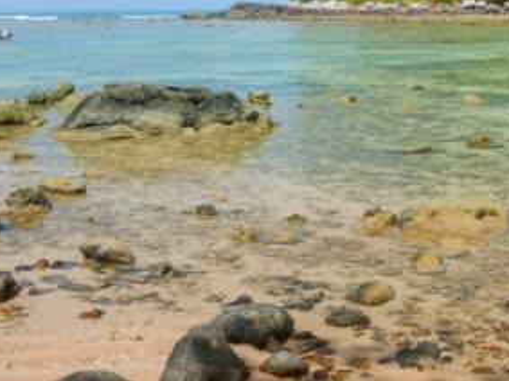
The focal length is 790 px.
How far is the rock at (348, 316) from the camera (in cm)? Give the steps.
Edges: (324, 318), (370, 318)
True span ≈ 34.8 cm
Span in pixels = 370 − 324 = 46 px
Distance from the camera = focal length × true span / span in pixels = 790 × 34.8 / 46 = 597.7 cm
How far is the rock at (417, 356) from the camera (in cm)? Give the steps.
Edges: (394, 360), (441, 349)
True span ≈ 32.9 cm
Span in pixels = √((441 − 394)² + (360 − 349)²) = 48 px
Distance from the camera = focal length × true span / span in pixels = 790 × 32.9 / 48 = 541.5 cm
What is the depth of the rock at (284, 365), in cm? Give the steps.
Edges: (259, 365), (309, 365)
True span ≈ 32.6 cm
Span in pixels = 309 − 259 = 50 px
Distance from the camera = focal length × true span / span in pixels = 790 × 32.6 / 50 = 515.1 cm
